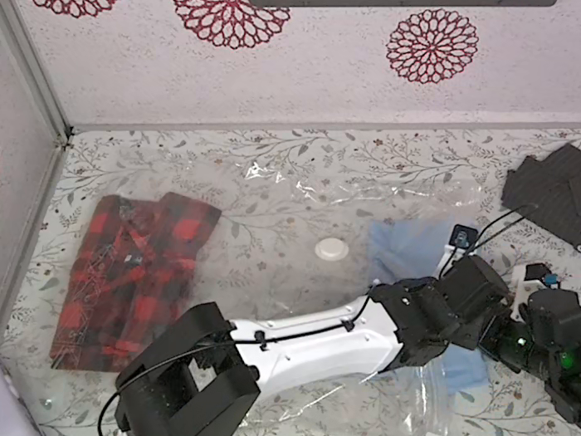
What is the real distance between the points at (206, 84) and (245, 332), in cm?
77.6
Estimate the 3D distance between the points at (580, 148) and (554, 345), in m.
0.583
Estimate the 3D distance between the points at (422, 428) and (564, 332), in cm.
23.8
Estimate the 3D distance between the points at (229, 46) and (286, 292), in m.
0.462
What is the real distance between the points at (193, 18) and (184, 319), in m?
0.722
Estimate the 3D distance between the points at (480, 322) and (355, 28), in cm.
58.7
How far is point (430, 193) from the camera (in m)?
1.142
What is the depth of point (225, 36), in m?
1.120
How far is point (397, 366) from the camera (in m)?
0.635
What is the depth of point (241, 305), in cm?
99.2
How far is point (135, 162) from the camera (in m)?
1.186
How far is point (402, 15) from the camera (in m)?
1.094
